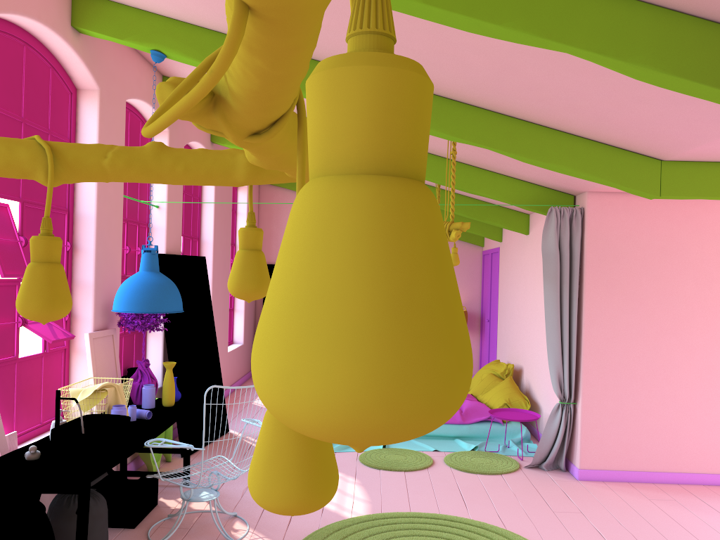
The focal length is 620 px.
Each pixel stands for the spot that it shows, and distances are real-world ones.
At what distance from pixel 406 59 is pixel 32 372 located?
5.20 metres

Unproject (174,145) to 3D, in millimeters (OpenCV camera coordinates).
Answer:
(-2149, -1518, 7207)

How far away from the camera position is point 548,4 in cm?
264

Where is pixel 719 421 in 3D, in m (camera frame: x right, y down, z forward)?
(3.63, 1.46, 6.30)

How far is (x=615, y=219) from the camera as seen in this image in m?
6.32

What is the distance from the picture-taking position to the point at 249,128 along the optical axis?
67cm

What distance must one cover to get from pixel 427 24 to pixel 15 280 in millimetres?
3339

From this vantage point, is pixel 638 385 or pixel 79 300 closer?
pixel 79 300

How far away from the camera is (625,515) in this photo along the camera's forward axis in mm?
5398

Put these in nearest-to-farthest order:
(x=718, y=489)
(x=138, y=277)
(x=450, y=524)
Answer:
(x=138, y=277) < (x=450, y=524) < (x=718, y=489)

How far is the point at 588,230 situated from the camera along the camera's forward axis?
6327 mm

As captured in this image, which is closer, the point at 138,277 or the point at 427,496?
the point at 138,277

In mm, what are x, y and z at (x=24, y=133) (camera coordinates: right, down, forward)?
(-2446, -1051, 4552)

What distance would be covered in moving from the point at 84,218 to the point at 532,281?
18.5 feet

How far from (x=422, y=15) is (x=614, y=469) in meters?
5.25

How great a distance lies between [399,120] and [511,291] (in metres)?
9.69

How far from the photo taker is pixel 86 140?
5271 millimetres

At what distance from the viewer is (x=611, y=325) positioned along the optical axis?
20.7 ft

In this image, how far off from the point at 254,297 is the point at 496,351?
9.67 meters

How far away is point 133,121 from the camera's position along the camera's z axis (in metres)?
6.55

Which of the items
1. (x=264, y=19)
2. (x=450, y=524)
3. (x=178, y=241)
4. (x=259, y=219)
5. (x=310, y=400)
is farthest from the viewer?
(x=259, y=219)

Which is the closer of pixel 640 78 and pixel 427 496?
pixel 640 78

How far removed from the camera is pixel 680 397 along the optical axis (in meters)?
6.30
